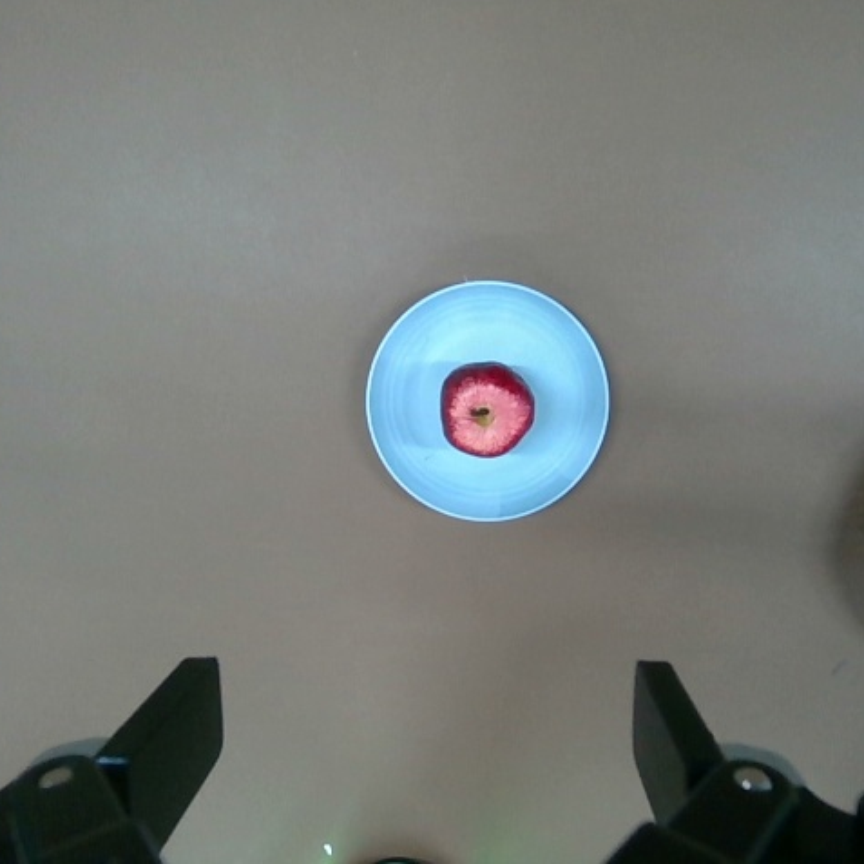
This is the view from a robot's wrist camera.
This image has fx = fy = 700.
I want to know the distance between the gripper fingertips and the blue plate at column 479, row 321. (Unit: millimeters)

That's about 445 mm.

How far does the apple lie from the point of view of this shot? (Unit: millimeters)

Estimated at 517 mm.

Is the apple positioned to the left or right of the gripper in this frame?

Confirmed: right.

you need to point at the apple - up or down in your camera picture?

Go up to aim at the apple.

